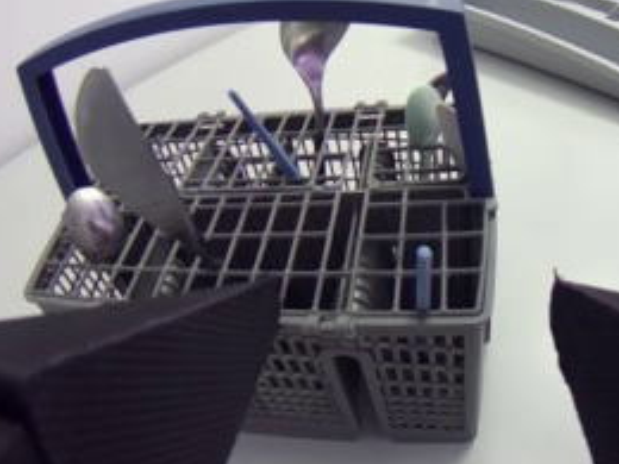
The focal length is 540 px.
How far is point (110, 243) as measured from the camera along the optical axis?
0.787 feet

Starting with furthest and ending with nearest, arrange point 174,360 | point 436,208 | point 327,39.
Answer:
point 327,39
point 436,208
point 174,360

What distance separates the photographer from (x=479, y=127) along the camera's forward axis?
201mm

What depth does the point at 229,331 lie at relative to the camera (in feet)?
0.296

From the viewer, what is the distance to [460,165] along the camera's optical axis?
239 millimetres

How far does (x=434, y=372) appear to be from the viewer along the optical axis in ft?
0.698

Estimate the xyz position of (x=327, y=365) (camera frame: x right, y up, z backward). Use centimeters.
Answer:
(0.6, -5.5, -22.0)

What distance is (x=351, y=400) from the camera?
0.248m

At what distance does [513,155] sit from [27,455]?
43.6cm

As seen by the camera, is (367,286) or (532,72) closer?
(367,286)

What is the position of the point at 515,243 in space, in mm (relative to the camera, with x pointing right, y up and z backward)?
(142, -10, -357)

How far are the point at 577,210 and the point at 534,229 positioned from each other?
0.132 feet

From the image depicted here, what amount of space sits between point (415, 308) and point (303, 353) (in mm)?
51

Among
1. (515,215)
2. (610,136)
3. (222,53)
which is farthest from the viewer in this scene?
(222,53)

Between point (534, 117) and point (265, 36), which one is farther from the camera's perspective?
point (265, 36)

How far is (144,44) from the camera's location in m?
0.684

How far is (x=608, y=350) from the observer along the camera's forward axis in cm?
7.7

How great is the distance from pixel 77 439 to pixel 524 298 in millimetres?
315

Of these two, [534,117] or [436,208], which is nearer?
[436,208]

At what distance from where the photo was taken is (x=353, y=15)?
177mm

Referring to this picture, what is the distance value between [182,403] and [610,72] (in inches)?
18.91

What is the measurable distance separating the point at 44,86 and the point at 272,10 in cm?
12.6

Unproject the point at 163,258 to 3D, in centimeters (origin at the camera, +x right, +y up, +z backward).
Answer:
(-6.9, -1.3, -24.6)
